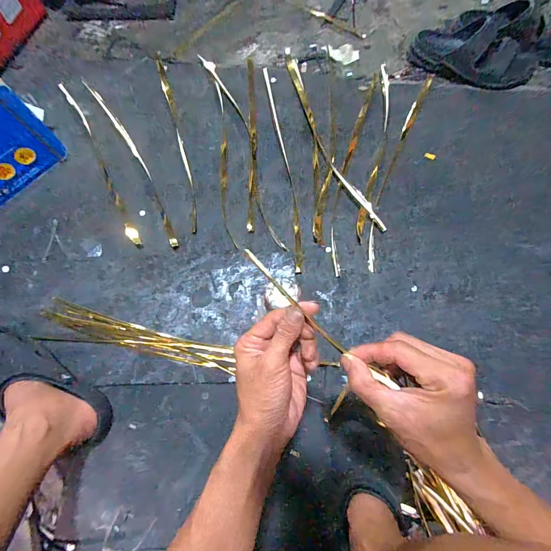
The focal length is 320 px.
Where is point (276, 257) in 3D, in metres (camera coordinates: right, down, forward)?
(0.002, -0.036, 0.633)

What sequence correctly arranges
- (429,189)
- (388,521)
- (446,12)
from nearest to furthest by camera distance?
(388,521) → (429,189) → (446,12)

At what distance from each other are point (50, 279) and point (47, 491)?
347 millimetres

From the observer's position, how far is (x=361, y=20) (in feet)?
2.684

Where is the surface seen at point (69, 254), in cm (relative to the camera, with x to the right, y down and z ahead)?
(-39.3, -4.1, 61.6)

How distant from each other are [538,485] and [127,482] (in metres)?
0.661

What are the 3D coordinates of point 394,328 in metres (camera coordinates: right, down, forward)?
(0.220, 0.098, 0.599)

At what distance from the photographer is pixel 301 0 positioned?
33.32 inches

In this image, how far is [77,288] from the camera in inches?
23.48

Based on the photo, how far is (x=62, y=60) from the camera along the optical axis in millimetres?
778

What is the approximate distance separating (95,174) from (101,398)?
46.0 centimetres

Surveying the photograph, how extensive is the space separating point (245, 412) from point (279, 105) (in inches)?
26.02

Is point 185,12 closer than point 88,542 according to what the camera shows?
No

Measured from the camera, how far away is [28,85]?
0.753 m

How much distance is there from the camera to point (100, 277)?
60.9cm

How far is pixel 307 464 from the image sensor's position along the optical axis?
1.752 ft

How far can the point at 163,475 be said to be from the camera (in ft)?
1.736

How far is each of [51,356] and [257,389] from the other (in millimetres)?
452

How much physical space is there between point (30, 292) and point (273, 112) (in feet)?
1.971

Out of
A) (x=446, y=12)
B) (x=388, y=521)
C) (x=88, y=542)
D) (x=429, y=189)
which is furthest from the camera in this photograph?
(x=446, y=12)

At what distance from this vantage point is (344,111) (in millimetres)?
706

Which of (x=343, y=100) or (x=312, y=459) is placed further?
(x=343, y=100)

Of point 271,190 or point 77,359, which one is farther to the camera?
point 271,190
